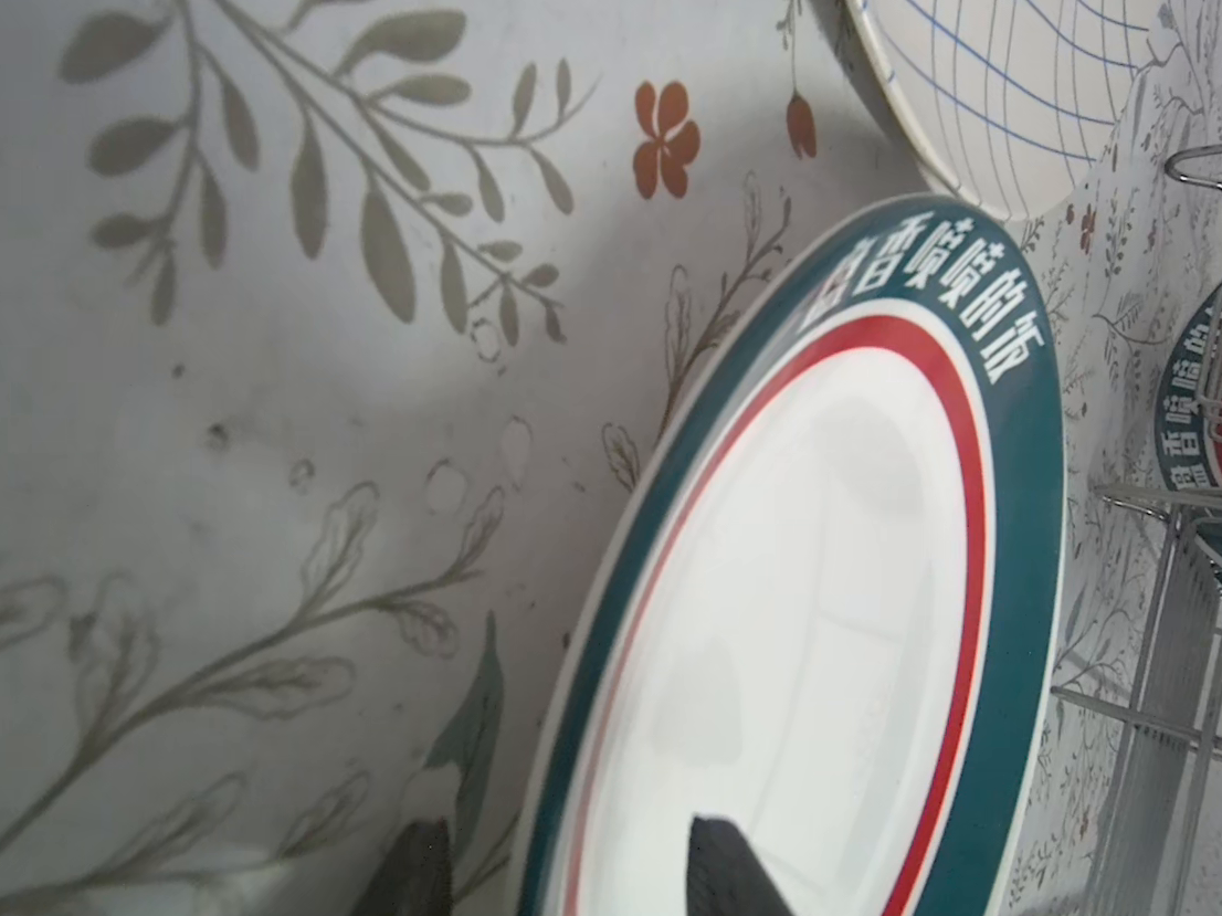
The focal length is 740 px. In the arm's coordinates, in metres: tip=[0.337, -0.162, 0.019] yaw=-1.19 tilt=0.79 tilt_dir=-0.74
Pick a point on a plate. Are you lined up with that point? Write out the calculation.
Plate: pixel (813, 640)
Spot straight below the gripper: (513, 803)
Gap right in the image ~ 0.068 m
Gap up in the image ~ 0.005 m
Image right, in the arm's axes = (cos(yaw), sin(yaw)) = (cos(-1.19), sin(-1.19)) = (0.372, -0.928)
Image up, in the arm's axes = (-sin(yaw), cos(yaw)) = (0.928, 0.372)
Move = gap right * image right + gap up * image up = 0.068 * (0.372, -0.928) + 0.005 * (0.928, 0.372) = (0.030, -0.061) m
Goal = tip + move = (0.337, -0.162) + (0.030, -0.061) = (0.367, -0.223) m
Length of the move = sqrt(0.030**2 + (-0.061)**2) = 0.068 m
Lined up (within 0.02 m)? 0.068 >= 0.02, so no
